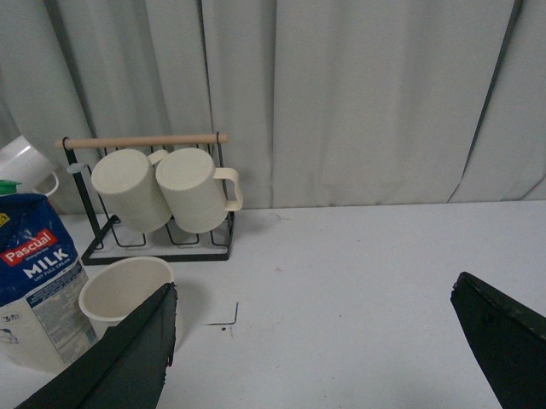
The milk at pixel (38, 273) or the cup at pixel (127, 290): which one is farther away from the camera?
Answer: the cup
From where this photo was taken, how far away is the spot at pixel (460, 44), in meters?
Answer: 0.472 m
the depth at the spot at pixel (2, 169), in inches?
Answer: 18.6 in
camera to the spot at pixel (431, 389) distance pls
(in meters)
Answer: 0.339 m
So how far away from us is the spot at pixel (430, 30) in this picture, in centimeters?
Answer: 46.4 cm
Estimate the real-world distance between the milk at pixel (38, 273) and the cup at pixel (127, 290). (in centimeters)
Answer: 11.1 cm
